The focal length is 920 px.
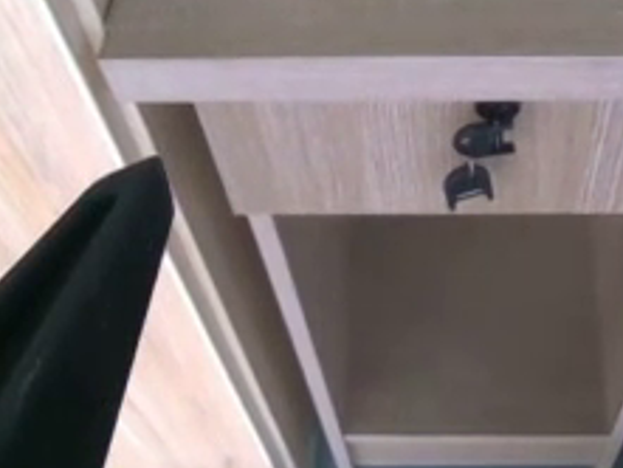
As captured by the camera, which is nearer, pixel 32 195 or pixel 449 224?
pixel 32 195

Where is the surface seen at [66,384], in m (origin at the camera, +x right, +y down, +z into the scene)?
(-0.025, 0.016, 0.101)

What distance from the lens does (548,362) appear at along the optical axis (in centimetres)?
95.0

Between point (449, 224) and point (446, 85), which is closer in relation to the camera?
point (446, 85)

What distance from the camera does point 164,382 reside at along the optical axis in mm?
753

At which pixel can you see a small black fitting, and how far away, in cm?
[477,145], 43.7 cm

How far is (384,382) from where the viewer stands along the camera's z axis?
963mm

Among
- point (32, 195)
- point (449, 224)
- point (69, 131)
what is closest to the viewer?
point (69, 131)

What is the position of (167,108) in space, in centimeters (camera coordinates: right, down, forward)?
(-7.0, -6.3, 48.4)

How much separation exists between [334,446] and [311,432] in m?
0.052

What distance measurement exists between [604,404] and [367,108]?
1.960 ft

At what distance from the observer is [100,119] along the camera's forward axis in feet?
1.485

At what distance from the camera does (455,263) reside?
40.03 inches

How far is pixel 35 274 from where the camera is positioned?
0.359 ft

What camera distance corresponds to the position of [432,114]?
0.441 metres

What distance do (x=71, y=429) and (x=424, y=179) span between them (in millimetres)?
400

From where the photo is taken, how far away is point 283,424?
86.8 cm
